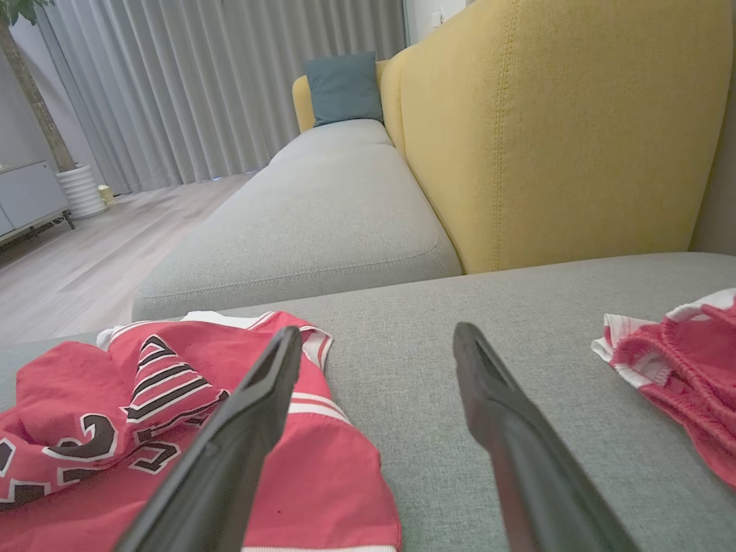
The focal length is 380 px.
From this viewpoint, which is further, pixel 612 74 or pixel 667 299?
pixel 612 74

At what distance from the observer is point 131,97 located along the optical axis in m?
3.397

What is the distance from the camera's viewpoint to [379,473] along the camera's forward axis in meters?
0.175

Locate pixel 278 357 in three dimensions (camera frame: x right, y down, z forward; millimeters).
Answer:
(-22, 20, 92)

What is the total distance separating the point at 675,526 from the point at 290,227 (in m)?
0.642

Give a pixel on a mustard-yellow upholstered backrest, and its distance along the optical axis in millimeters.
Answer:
[555,130], 453 millimeters

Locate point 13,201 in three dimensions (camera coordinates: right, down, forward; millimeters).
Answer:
(-2198, -466, 2326)

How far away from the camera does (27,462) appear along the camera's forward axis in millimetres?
187

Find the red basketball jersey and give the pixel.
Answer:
[333, 476]

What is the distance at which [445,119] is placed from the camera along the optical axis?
2.214 feet

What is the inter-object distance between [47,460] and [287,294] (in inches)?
16.07

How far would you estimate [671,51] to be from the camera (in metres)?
0.416

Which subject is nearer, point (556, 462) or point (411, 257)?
point (556, 462)

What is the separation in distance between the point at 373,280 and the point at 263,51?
343.3 centimetres

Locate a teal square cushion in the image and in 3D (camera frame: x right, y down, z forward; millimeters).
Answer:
[344, 89], at (-153, -1214, 2557)

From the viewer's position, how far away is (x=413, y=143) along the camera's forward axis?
1.118 m

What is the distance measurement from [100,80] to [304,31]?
5.935 feet

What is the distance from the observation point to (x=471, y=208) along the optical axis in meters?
0.570

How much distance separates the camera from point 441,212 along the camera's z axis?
2.480 feet

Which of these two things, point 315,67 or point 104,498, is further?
point 315,67
